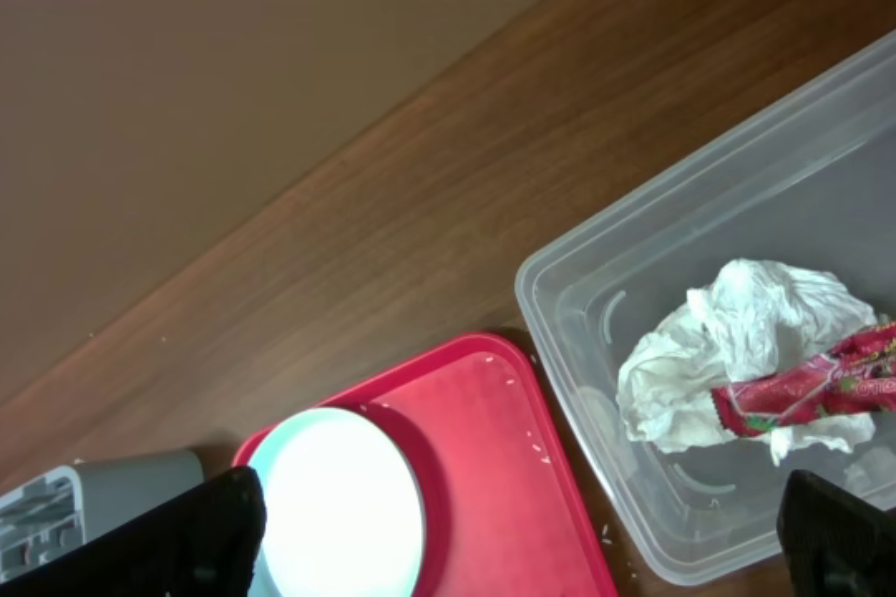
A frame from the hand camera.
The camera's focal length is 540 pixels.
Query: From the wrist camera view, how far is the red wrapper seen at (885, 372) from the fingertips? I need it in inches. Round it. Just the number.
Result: 11
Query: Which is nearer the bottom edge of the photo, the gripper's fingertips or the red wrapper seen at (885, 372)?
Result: the gripper's fingertips
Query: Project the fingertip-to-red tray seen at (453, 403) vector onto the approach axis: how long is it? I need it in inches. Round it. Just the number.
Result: 11
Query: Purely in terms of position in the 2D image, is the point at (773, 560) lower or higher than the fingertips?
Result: lower
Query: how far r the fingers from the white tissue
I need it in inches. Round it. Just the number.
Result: 11
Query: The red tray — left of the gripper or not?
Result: yes
